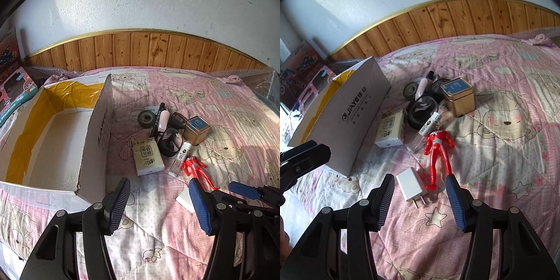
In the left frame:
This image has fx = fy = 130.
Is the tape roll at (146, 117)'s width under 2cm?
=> no
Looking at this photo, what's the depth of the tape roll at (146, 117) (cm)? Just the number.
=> 35.9
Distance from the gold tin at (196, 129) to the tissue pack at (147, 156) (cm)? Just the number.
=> 12.7
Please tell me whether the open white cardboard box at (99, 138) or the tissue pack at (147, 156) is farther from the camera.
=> tissue pack
